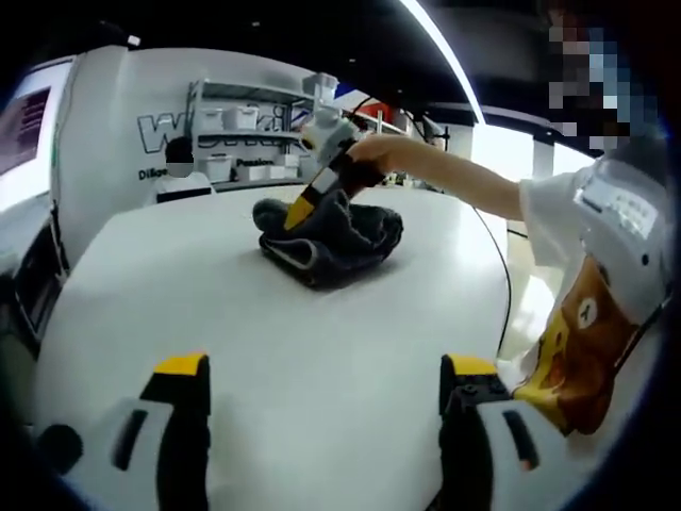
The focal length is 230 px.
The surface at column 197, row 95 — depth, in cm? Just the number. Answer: 144.3
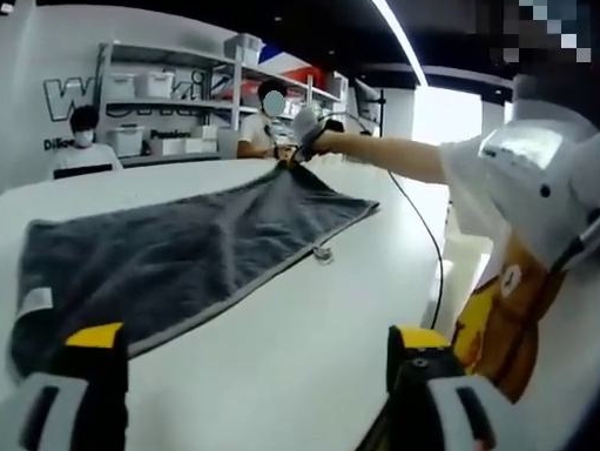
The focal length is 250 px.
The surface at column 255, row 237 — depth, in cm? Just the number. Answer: 33.0
